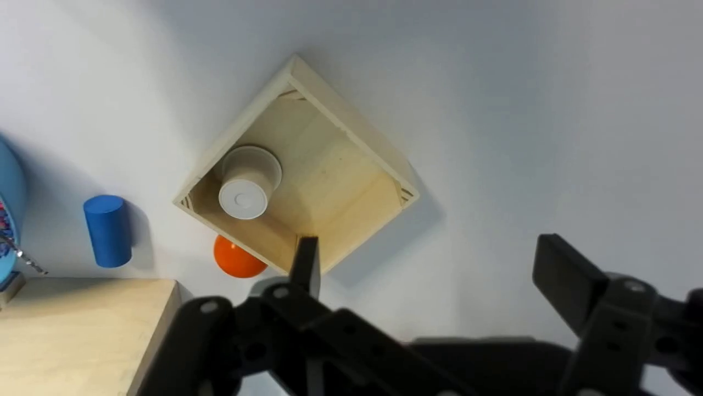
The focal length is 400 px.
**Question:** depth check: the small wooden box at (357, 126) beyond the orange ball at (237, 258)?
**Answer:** No.

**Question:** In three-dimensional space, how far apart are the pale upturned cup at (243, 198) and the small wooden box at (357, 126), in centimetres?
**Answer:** 10.2 cm.

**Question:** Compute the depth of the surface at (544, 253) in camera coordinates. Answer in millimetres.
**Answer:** 152 mm.

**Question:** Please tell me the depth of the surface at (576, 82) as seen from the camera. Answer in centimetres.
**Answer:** 32.8 cm.

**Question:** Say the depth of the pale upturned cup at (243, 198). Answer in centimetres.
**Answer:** 30.5 cm.

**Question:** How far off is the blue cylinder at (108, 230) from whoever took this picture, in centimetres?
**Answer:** 34.5 cm.

